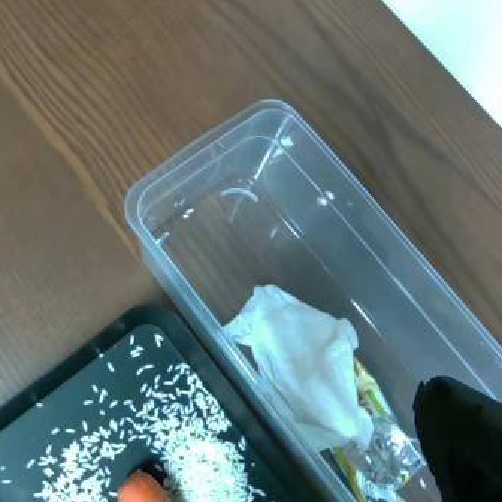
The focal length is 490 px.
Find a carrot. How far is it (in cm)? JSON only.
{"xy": [141, 481], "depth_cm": 31.2}
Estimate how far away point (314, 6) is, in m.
0.48
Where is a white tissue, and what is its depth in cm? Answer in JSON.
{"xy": [302, 342], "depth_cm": 35.7}
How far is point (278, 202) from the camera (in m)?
0.41
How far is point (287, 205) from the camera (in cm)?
40.6
